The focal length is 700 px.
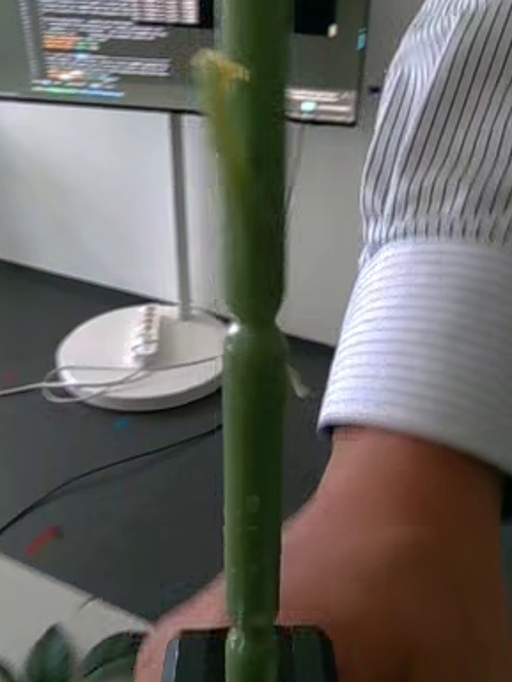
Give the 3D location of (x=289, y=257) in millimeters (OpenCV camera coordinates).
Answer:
(102, -257, 2129)

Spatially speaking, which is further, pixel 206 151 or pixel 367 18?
pixel 206 151

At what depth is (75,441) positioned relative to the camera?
1848mm

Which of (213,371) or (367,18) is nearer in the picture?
(367,18)

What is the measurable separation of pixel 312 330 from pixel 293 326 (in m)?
0.069

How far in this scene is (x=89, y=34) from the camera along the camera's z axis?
171.5 centimetres

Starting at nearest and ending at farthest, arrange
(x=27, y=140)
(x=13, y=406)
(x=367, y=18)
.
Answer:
1. (x=367, y=18)
2. (x=13, y=406)
3. (x=27, y=140)

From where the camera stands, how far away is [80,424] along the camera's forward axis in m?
1.916

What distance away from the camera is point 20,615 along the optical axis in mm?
511

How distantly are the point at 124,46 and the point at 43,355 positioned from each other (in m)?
1.005

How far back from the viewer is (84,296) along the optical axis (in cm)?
257.2

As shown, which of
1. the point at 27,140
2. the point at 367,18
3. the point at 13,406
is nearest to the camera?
the point at 367,18

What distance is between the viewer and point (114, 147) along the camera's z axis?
2230mm

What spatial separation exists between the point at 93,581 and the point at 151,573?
0.121m

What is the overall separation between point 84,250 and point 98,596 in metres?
1.443

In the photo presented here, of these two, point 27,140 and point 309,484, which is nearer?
point 309,484

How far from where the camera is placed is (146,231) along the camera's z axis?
2359 millimetres

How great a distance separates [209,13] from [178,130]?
13.82 inches

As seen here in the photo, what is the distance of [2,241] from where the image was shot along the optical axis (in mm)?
2736

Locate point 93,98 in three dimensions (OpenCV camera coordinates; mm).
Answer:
(-437, -653, 1821)

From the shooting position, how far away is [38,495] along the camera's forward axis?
1676 millimetres

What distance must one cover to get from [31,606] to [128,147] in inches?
74.46

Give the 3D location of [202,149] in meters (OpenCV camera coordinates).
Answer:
(-0.159, -0.572, 2.044)
